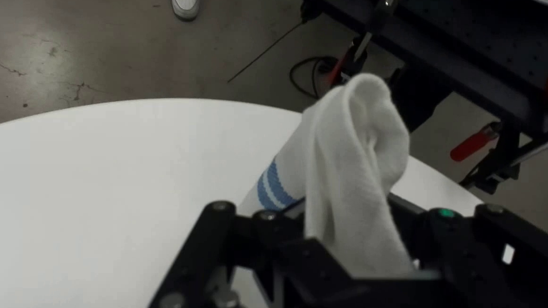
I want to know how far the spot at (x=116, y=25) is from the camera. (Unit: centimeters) 136.6 centimeters.
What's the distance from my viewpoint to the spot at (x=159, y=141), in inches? 13.4 inches.
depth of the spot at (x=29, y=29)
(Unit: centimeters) 129.5 centimeters.
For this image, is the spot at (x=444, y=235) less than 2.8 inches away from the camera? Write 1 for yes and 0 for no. 0
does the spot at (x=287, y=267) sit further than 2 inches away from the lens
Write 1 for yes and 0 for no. 1
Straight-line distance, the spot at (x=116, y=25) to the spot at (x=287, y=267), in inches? 59.4 inches.
